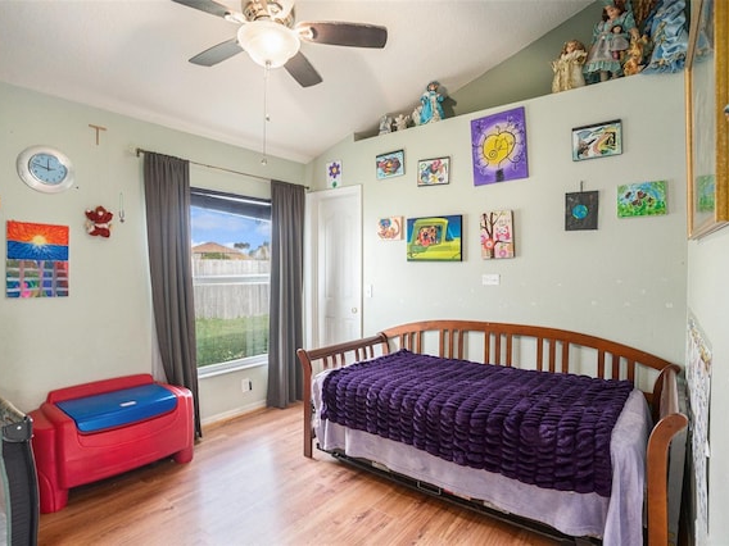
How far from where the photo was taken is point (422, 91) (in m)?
3.25

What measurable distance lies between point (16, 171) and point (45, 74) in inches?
23.5

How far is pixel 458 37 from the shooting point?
2677mm

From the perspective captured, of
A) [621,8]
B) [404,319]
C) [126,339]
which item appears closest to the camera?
[621,8]

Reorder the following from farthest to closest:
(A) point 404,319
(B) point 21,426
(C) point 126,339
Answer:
(A) point 404,319 > (C) point 126,339 > (B) point 21,426

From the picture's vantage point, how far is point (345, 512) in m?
2.12

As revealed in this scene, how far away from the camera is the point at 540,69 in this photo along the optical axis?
110 inches

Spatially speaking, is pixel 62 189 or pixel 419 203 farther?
pixel 419 203

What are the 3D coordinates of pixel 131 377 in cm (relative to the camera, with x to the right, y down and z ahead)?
(-163, 74, 283)

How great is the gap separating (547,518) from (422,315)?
5.71 ft

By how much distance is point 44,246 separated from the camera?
249 cm

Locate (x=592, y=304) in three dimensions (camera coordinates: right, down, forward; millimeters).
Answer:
(1448, 200, 2456)

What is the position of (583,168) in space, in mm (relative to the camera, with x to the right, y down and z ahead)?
(1403, -668, 2479)

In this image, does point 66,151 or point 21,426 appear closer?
point 21,426

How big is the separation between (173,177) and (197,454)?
2027 millimetres

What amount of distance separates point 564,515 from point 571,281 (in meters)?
1.41

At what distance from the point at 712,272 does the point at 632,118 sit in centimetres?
160

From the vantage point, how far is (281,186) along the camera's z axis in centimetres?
377

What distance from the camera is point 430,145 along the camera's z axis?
3.19 meters

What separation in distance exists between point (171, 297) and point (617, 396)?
294 centimetres

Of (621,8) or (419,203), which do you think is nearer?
(621,8)

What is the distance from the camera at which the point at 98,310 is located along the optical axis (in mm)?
2723

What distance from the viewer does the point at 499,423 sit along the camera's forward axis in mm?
1833
